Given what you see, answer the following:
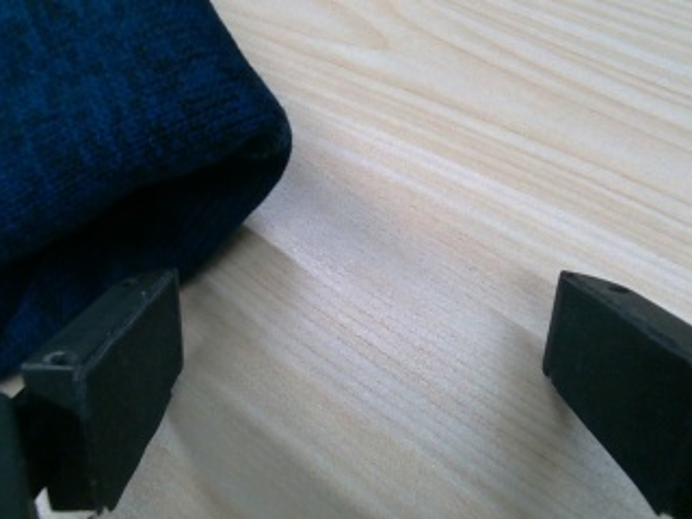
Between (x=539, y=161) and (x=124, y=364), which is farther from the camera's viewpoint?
(x=539, y=161)

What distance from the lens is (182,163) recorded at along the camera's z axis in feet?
0.285

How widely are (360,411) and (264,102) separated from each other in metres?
0.066

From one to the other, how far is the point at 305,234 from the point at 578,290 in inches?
2.52

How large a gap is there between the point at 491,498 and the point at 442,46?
135mm

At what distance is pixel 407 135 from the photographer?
139 millimetres

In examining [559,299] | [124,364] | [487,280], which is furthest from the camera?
[487,280]

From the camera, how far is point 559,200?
0.130 metres

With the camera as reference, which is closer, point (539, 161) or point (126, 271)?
point (126, 271)

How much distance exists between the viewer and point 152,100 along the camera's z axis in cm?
9.1

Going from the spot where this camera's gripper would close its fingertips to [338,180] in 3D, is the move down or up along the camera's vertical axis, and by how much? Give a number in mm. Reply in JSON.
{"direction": "up", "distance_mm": 28}

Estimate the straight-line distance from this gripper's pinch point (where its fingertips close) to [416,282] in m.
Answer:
0.015

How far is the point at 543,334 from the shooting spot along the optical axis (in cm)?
11.2

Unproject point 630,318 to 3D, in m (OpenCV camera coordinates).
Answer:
(0.042, 0.009, 0.072)

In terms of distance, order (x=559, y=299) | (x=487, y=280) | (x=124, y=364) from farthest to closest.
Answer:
1. (x=487, y=280)
2. (x=559, y=299)
3. (x=124, y=364)

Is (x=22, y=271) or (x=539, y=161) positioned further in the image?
(x=539, y=161)

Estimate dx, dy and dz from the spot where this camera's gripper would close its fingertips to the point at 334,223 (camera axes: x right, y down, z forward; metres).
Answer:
(-0.005, -0.016, 0.010)

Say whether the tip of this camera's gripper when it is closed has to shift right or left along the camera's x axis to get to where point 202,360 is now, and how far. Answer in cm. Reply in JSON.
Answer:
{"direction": "left", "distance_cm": 3.4}

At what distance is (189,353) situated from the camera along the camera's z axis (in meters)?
0.105

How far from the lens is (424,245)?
0.121m

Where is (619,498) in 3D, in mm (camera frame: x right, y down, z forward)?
(54, 47, 95)

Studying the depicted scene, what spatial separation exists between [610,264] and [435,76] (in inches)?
3.02

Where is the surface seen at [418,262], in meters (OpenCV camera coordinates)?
(0.018, 0.001, 0.118)

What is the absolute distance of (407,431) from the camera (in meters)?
0.098

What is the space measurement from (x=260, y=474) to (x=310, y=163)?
81 millimetres

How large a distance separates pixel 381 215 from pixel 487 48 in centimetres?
7.8

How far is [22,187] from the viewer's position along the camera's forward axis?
0.088 metres
